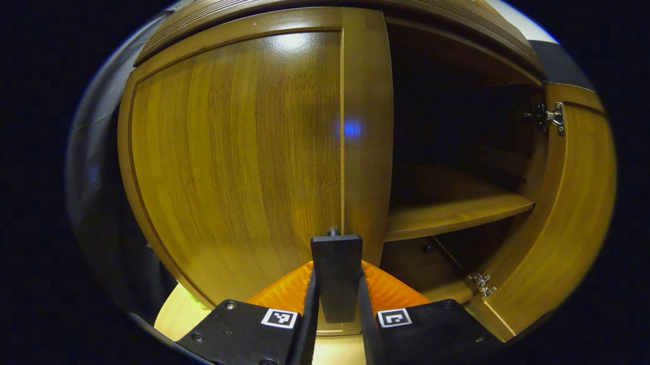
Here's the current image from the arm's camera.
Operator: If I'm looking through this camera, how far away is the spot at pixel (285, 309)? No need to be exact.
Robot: about 0.07 m
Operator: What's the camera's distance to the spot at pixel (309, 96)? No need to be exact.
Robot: about 0.12 m
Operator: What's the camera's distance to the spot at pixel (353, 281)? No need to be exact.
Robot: about 0.11 m
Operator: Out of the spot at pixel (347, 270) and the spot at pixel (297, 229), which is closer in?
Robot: the spot at pixel (347, 270)
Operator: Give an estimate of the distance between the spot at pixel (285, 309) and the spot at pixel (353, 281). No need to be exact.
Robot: about 0.05 m
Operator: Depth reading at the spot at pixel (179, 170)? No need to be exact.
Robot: about 0.15 m
